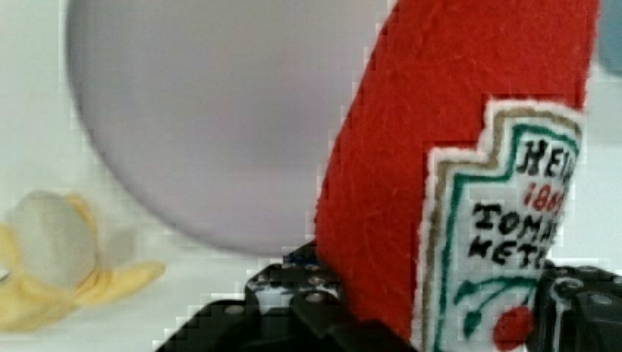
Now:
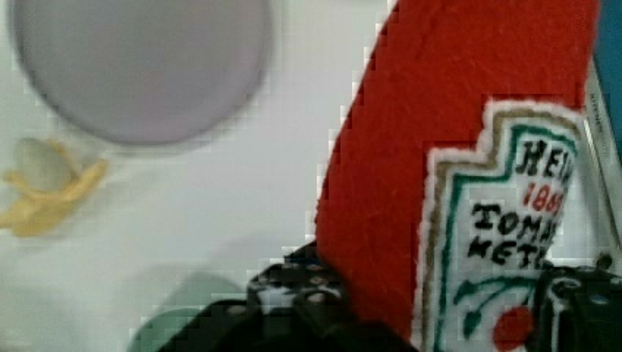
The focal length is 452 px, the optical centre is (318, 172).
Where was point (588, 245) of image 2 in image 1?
hidden
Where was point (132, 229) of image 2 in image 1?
out of view
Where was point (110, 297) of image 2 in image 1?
out of view
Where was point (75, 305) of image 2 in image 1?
out of view
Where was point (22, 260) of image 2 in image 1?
out of view
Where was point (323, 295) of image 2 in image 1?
on the gripper
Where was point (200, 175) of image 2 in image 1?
out of view
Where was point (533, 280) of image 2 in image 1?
on the gripper
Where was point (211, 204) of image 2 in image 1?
out of view
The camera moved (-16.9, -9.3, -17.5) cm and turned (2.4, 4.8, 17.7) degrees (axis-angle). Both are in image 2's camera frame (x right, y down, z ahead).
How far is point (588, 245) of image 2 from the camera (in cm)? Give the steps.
In image 1: hidden, so can't triangulate
Depth by eye ≈ 44.5 cm
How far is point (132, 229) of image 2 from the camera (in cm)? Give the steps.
In image 1: out of view, so can't triangulate
Depth by eye ≈ 44.1 cm
